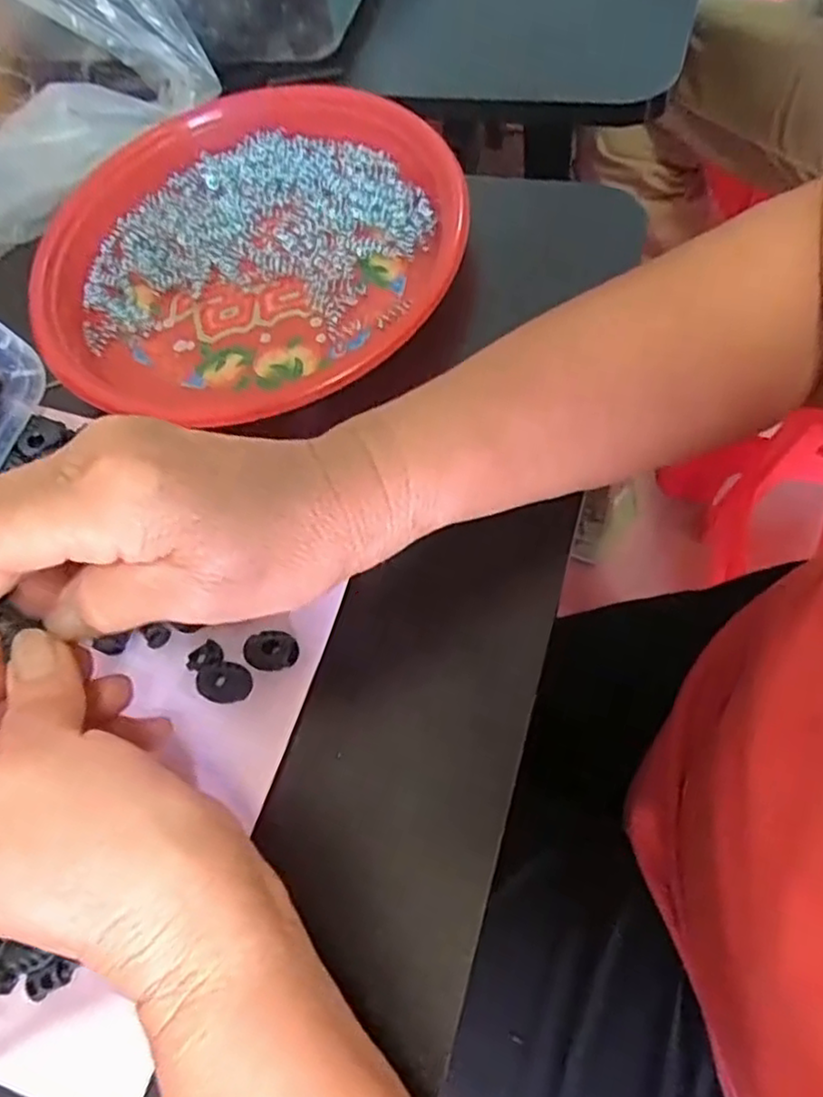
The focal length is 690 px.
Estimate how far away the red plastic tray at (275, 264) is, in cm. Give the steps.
Endpoints: (35, 255), (464, 255)
Real size ≈ 24.0 cm
Size in pixels = 464 - 35 = 429 px
Depth = focal length * real size / size in pixels = 690 * 24.0 / 429 = 38.6 cm
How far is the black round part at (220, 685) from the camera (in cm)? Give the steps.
Endpoints: (195, 682), (252, 682)
Real size ≈ 2.4 cm
Size in pixels = 252 - 195 = 57 px
Depth = focal length * real size / size in pixels = 690 * 2.4 / 57 = 29.1 cm
